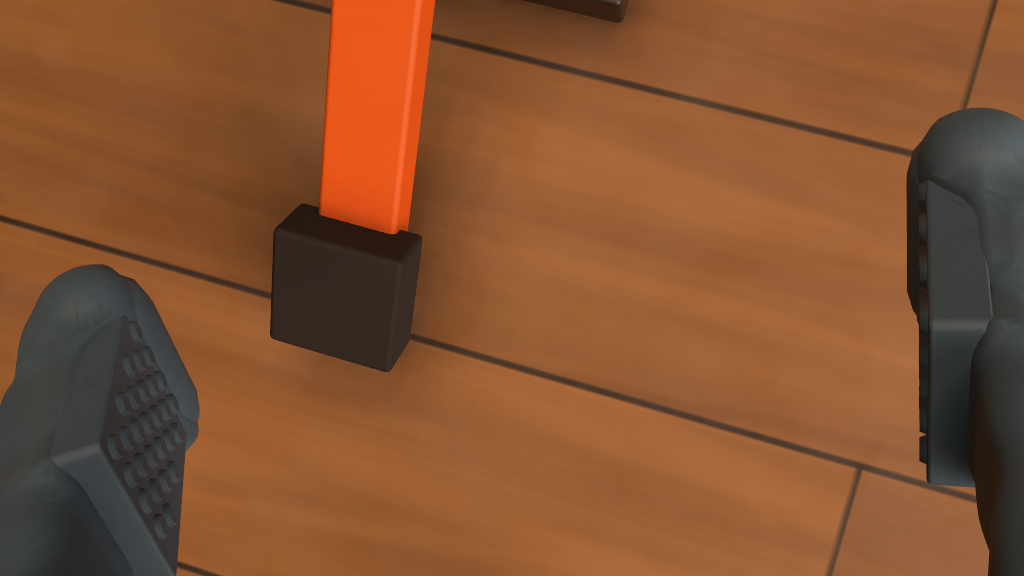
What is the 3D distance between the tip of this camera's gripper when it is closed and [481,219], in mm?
228

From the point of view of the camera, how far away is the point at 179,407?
5.46 inches

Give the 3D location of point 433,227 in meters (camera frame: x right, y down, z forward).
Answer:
(-0.029, -0.023, 0.364)

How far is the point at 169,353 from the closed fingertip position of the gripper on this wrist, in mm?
50

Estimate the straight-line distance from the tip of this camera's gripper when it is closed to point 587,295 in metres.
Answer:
0.22

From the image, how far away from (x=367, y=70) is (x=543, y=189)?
0.09 metres

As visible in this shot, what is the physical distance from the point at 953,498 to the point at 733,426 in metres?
0.08

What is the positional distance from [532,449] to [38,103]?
236 millimetres

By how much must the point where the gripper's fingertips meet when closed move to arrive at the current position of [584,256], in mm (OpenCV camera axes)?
(25, -10, 221)

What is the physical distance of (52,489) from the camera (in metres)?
0.10

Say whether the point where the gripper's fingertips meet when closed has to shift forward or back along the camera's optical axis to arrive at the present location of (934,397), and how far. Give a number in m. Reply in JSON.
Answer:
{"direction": "back", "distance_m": 0.039}

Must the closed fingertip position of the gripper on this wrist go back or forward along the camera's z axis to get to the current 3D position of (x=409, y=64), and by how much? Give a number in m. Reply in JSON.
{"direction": "forward", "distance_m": 0.158}

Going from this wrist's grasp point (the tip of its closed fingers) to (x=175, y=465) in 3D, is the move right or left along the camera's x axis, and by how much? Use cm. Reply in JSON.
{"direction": "left", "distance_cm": 4.5}

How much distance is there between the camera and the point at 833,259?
1.131 ft

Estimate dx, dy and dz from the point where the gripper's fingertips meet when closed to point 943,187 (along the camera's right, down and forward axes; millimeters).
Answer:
(48, -10, -25)

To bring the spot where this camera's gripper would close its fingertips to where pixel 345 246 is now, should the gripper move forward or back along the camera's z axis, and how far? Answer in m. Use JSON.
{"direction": "forward", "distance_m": 0.179}

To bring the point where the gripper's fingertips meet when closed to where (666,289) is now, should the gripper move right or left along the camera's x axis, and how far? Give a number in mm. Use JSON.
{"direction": "right", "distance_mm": 54}

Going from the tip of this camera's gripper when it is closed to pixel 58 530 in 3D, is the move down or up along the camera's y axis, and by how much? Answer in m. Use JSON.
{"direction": "down", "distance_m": 0.026}

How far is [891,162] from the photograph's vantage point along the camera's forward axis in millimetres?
342

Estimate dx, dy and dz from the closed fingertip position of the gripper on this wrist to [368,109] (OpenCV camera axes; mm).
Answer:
(-46, -54, 169)
